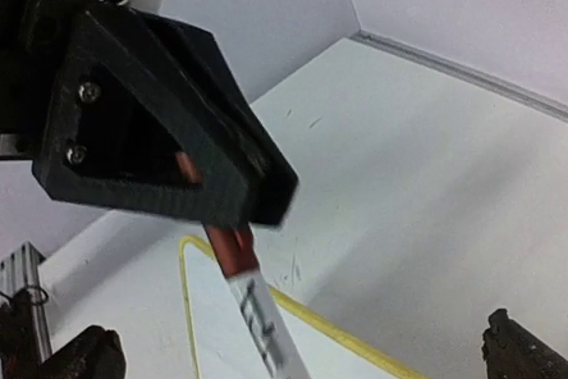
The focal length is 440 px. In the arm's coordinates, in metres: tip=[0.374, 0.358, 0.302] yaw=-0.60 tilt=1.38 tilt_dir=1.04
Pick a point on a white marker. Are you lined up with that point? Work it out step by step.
White marker: pixel (270, 337)
Going straight down, the gripper lands: below the picture
Offset right in the picture ~ -0.015 m
Offset up in the picture ~ 0.011 m
Picture right, in the arm's axes = (cos(yaw), sin(yaw)) = (cos(-0.60), sin(-0.60)) = (0.825, -0.565)
Picture up, in the arm's axes = (-sin(yaw), cos(yaw)) = (0.565, 0.825)
Move = offset right * picture right + offset up * picture up = -0.015 * (0.825, -0.565) + 0.011 * (0.565, 0.825) = (-0.006, 0.018) m
New position = tip + move = (0.374, 0.358) + (-0.006, 0.018) = (0.368, 0.376) m
Length of the move = sqrt((-0.006)**2 + 0.018**2) = 0.019 m
Lined up (within 0.02 m)? 0.019 < 0.02, so yes
